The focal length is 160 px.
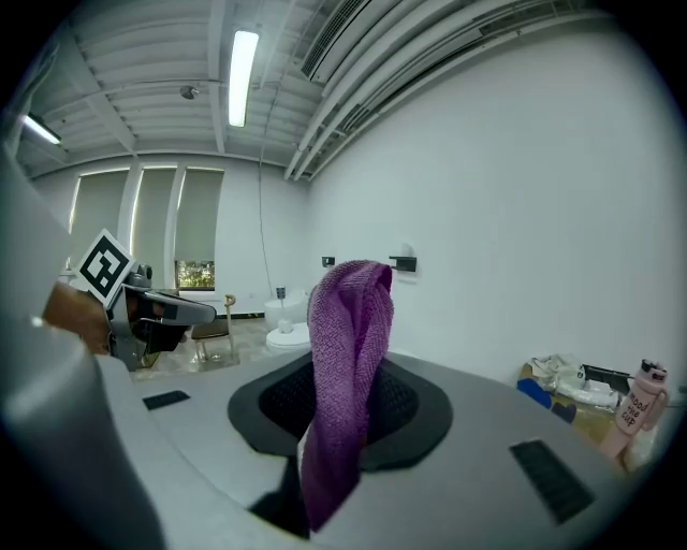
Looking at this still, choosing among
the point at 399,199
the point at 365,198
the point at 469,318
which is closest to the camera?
the point at 469,318

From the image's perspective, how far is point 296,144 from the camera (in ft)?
6.127

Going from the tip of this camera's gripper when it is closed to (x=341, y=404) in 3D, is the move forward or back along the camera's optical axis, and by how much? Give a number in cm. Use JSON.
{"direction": "back", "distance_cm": 3.7}

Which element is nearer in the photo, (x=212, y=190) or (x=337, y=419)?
(x=337, y=419)

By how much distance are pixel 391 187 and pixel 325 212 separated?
1.080m

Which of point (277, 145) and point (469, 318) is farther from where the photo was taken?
point (277, 145)

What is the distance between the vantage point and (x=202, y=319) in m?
0.177

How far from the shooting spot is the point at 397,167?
99.1 centimetres

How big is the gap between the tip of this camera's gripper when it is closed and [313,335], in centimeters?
3.3

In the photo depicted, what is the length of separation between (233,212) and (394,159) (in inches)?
89.41

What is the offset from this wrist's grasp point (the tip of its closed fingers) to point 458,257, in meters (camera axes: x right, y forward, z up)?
(0.563, 0.601, 0.135)

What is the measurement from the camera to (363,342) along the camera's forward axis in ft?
0.274

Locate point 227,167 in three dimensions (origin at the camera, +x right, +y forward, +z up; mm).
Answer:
(-1822, 1897, 1636)

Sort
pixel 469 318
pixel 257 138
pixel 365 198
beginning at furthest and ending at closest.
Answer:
pixel 257 138 → pixel 365 198 → pixel 469 318

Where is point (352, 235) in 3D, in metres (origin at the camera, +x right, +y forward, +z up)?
(0.061, 1.481, 0.352)

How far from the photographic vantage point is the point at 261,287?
2.354 metres

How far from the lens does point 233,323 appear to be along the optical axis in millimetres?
2014

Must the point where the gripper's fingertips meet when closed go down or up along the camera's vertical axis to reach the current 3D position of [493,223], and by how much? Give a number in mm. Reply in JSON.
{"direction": "up", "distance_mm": 272}

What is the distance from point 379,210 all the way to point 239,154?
2.250m

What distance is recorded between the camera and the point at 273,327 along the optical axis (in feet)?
5.986

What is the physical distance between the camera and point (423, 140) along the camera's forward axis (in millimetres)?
790

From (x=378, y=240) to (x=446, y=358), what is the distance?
35.37 inches

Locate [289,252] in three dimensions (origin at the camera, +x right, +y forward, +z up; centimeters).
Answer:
(-90.8, 251.1, 33.3)

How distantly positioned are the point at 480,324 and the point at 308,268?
7.340ft

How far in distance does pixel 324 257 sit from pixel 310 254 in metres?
0.609

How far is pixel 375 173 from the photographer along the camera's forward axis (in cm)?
118.9

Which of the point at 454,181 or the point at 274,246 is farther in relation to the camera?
the point at 274,246
